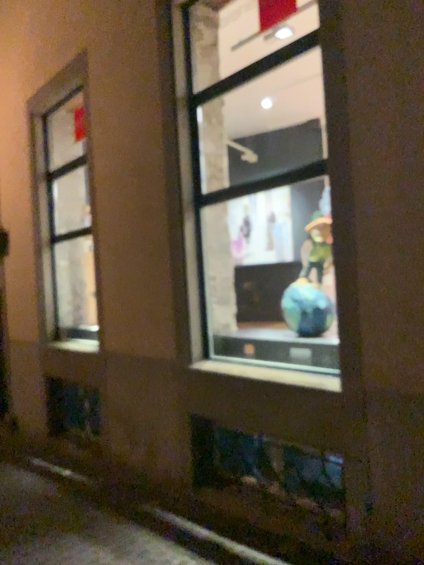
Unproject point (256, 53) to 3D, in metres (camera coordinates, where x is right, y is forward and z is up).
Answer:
(0.35, 3.79, 1.78)

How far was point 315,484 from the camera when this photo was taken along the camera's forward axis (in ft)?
10.7

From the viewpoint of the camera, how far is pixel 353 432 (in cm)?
284

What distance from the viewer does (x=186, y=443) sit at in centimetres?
410

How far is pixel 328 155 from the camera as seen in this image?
9.46 ft

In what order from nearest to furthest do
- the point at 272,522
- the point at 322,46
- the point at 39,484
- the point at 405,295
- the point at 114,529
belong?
1. the point at 405,295
2. the point at 322,46
3. the point at 272,522
4. the point at 114,529
5. the point at 39,484

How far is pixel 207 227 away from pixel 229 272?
563 millimetres

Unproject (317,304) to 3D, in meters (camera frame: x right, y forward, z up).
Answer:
(0.78, 3.61, -0.16)

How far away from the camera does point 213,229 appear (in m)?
4.48

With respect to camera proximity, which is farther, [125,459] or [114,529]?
[125,459]

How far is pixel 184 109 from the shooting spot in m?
4.11

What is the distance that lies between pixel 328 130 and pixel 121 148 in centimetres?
246

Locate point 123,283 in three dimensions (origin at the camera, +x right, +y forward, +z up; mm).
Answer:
(-870, 4811, -11)

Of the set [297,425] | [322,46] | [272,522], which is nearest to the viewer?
[322,46]

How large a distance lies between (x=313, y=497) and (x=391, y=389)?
1.12 metres

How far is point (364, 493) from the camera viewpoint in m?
2.82

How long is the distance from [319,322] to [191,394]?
1.23 m

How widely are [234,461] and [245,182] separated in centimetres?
236

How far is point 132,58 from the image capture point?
456 cm

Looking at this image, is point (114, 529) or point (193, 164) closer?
point (114, 529)

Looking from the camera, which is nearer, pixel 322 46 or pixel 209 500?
pixel 322 46

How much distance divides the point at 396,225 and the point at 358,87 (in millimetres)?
809

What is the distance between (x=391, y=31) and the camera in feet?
8.50
